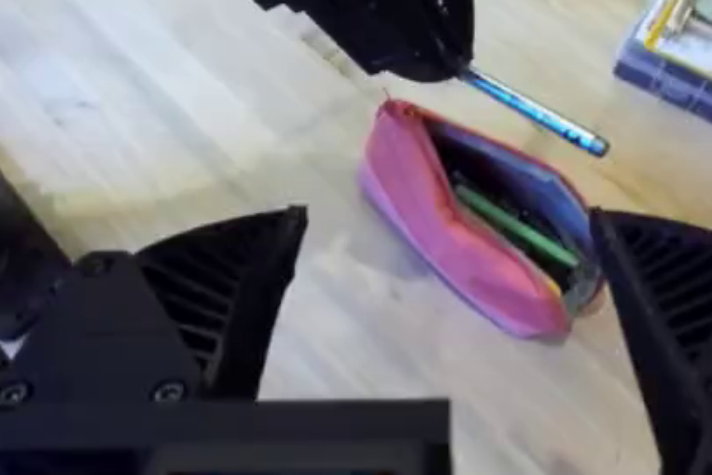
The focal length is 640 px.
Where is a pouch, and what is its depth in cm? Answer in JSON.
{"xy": [529, 292], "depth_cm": 44.6}
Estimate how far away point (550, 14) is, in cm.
69.3
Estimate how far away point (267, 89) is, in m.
0.624
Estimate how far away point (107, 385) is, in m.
0.110
